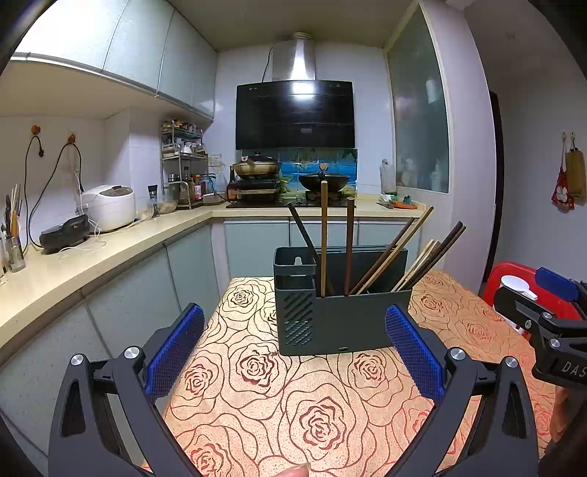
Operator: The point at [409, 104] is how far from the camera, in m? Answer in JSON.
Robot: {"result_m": 1.128}
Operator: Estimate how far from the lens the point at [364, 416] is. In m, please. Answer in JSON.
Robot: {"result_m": 0.214}
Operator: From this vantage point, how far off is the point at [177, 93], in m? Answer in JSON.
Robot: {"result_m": 0.996}
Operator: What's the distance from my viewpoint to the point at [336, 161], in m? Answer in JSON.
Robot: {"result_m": 1.586}
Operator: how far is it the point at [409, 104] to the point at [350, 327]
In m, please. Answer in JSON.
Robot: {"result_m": 1.473}
